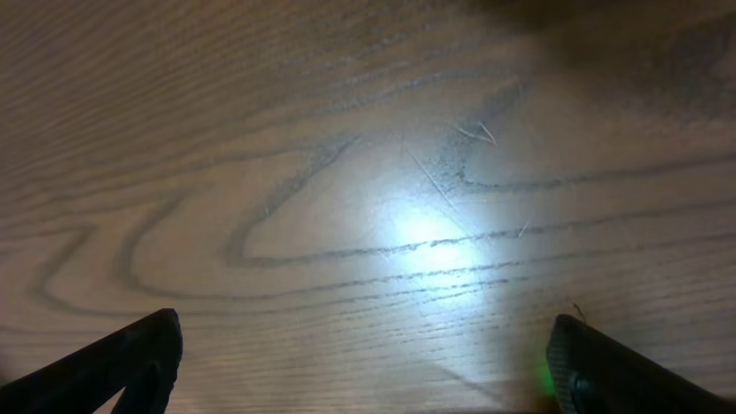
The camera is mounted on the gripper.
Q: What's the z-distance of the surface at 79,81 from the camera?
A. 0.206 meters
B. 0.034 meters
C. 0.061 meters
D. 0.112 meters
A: A. 0.206 meters
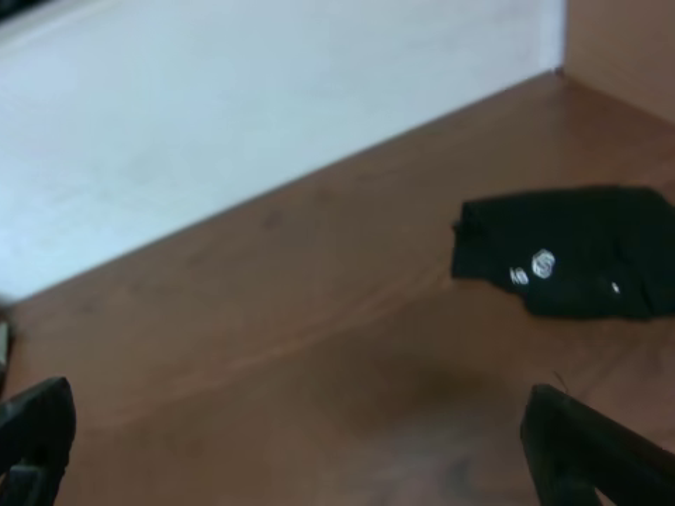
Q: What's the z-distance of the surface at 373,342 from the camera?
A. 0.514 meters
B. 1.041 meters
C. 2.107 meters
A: A. 0.514 meters
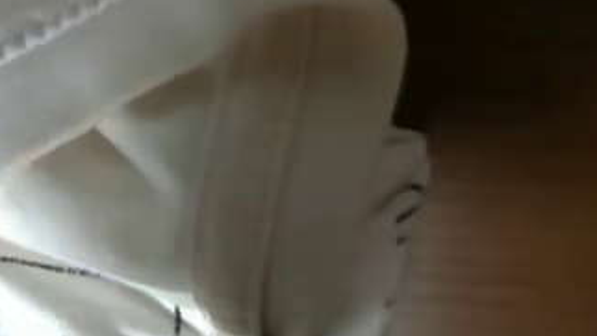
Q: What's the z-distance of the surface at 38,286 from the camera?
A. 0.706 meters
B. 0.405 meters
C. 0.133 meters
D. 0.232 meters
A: C. 0.133 meters
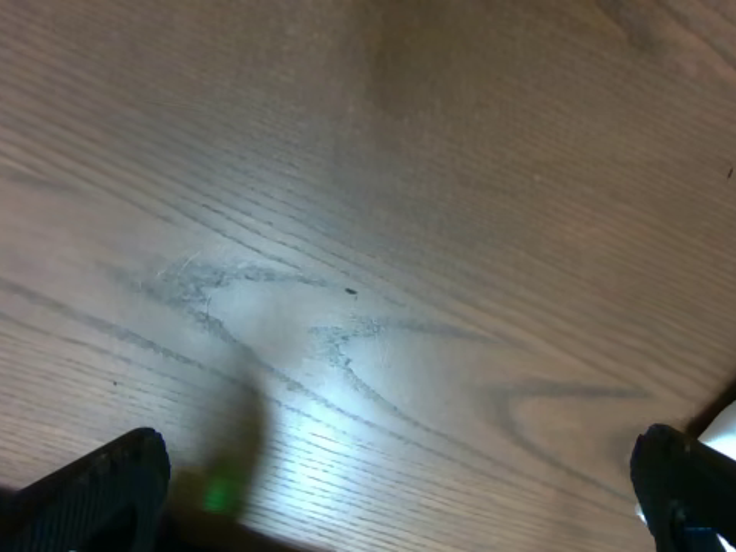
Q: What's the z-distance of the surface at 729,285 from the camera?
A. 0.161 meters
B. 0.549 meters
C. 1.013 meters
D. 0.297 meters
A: D. 0.297 meters
